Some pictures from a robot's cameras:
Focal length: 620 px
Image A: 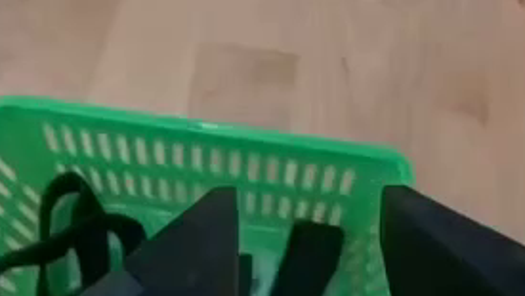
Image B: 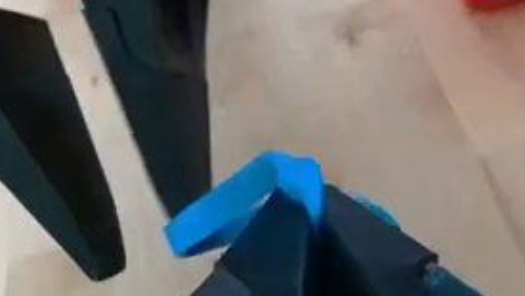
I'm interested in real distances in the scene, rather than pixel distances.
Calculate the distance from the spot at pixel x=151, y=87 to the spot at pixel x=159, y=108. about 0.4 centimeters
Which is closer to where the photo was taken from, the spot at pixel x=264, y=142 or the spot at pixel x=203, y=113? the spot at pixel x=203, y=113
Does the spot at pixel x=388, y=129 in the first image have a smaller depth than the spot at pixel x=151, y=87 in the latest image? no
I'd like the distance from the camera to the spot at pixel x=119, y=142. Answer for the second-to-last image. about 22.6 centimeters
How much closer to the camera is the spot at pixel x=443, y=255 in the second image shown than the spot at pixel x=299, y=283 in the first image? 3.4 centimeters
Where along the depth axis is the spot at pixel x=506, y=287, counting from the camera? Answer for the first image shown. about 7.0 centimeters
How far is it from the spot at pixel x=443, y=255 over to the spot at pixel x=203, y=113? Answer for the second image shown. about 10.1 centimeters
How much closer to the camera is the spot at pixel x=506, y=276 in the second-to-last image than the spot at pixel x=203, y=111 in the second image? 6.3 centimeters
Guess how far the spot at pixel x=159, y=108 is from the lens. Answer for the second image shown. about 12.1 centimeters
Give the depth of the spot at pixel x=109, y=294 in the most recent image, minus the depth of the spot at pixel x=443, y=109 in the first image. -6.2 centimeters
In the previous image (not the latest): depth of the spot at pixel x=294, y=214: about 25.0 centimeters
